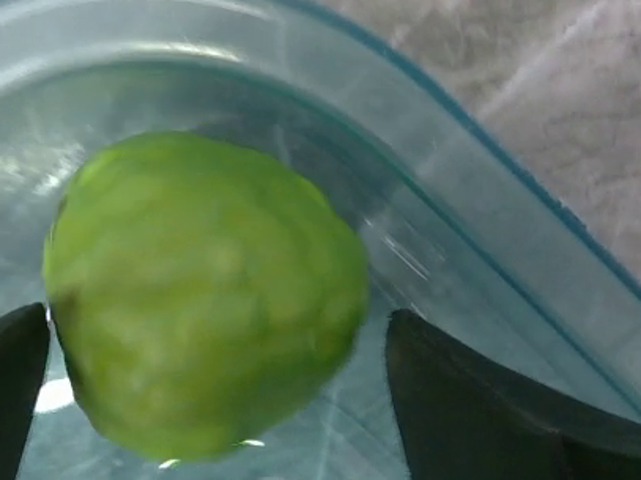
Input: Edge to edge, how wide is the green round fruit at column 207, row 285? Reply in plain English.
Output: Close to 7.0 cm.
